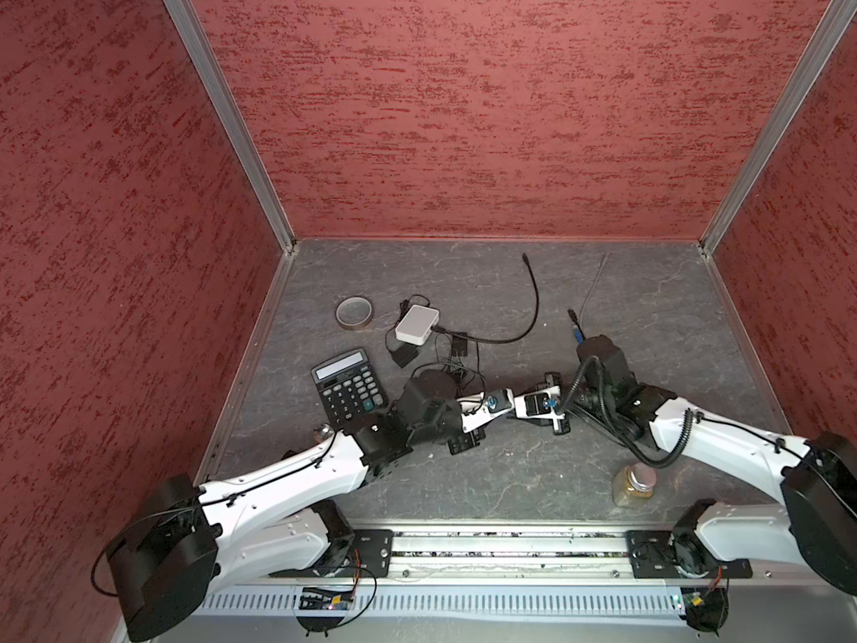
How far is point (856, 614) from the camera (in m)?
0.714
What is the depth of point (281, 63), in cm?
89.8
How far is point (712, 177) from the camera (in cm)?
111.9
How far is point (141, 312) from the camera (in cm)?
73.3
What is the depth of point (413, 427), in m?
0.605
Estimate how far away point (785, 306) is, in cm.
97.9
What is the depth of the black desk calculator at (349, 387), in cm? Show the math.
Real size ~ 12.0 cm
Edge pixels: (322, 401), (376, 373)
Size in pixels = sqrt((376 - 322)**2 + (401 - 373)**2) = 61 px
Focal length ~ 440 px
Depth = focal length * real size / size in pixels = 440 * 12.0 / 61 = 86.6 cm
